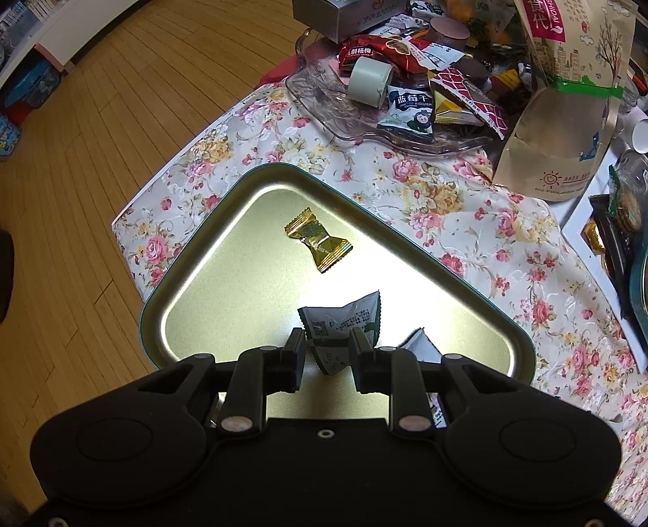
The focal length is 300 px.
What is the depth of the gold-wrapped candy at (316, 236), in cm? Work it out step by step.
Physical size ≈ 5.2 cm
Endpoints: (297, 215), (338, 261)
Size in pixels = √((338 − 297)² + (261 − 215)²) = 62 px
Depth = focal length × physical size / size in pixels = 300 × 5.2 / 62 = 25.2 cm
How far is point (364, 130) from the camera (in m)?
0.244
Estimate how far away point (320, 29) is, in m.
0.261
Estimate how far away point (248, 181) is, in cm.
24.9
